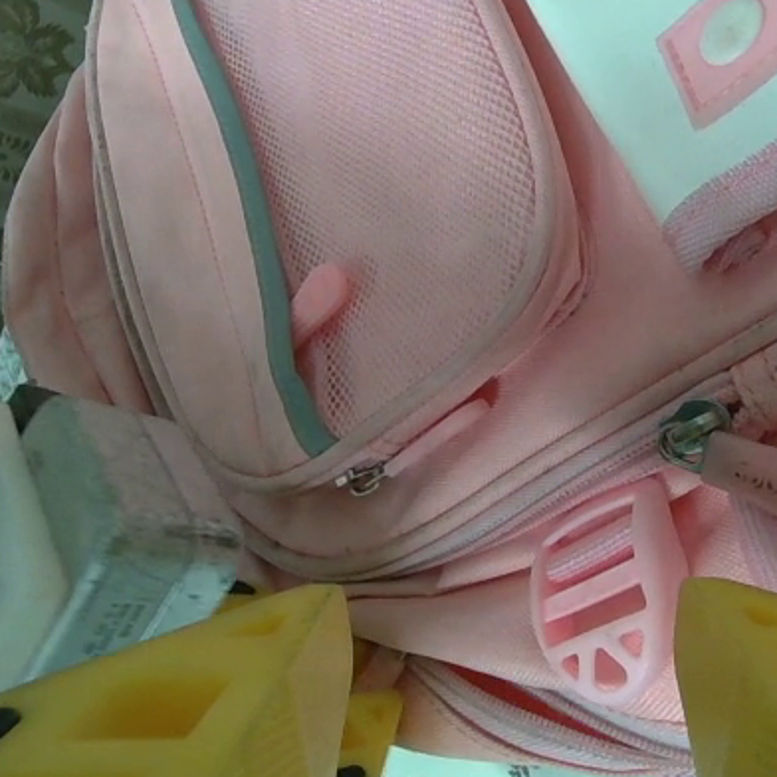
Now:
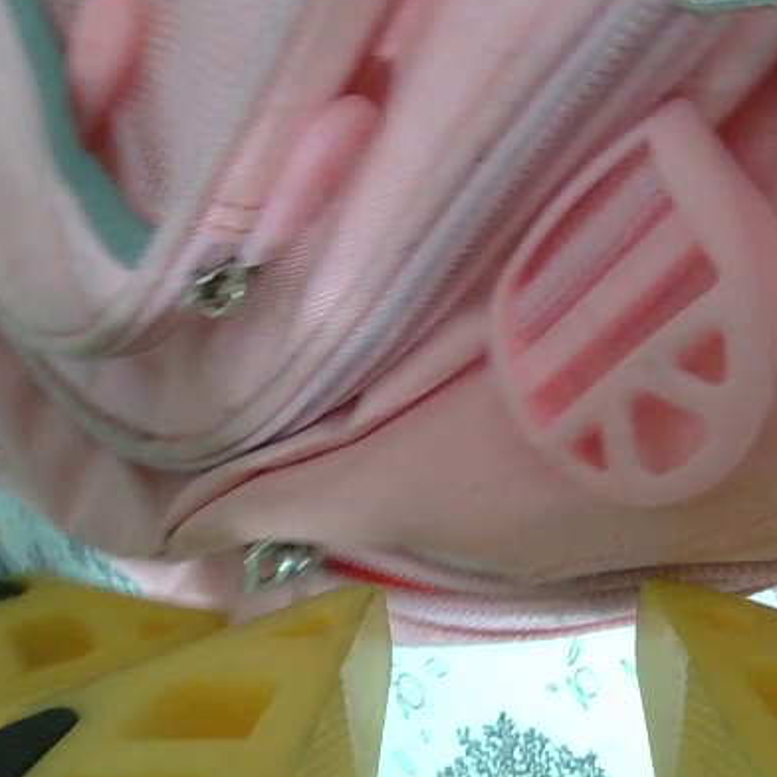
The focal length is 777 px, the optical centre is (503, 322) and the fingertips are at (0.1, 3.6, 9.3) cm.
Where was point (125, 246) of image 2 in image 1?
[310, 439]
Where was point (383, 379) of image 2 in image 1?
[461, 563]
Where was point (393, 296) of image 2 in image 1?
[477, 525]
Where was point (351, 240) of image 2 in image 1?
[458, 482]
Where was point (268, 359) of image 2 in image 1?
[384, 528]
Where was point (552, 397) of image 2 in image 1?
[560, 629]
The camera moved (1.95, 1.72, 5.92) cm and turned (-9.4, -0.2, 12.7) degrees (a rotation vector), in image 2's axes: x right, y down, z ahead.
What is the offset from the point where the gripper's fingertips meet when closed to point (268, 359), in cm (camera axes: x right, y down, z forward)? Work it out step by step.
In image 1: (384, 528)
Lens distortion: small
Without the rotation = (384, 528) rotated by (9.4, 0.2, -12.7) degrees = (423, 417)
Shift in x = 423 − 268 = 155 px
Pixels from centre = 423 − 503 = -80 px
Depth = (focal length × move right − pixels from centre × move ahead) / shift = (777 × 1.95 − (-80) × 5.92) / 155 = (1515.15 − (-473.6)) / 155 = 1988.75 / 155 = 12.8 cm
Right of the camera = (x − centre x) × depth / focal length = (268 − 503) × 12.8 / 777 = -3.9 cm
Down from the camera = (y − centre y) × depth / focal length = (359 − 322) × 12.8 / 777 = 0.6 cm
From the fingertips = (right, down, depth) − fingertips = (-3.9, 0.6, 12.8) − (0.1, 3.6, 9.3) = (-4.0, -3.0, 3.5) cm
Is that point where the fingertips would close? no
